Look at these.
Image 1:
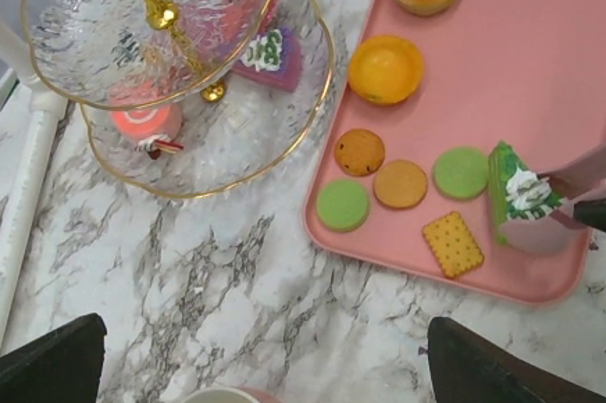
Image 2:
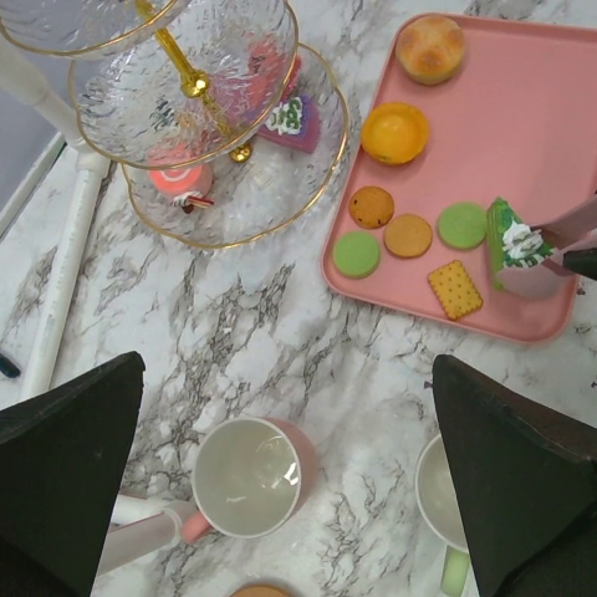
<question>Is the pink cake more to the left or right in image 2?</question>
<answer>left</answer>
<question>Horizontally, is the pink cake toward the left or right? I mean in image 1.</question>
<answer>left</answer>
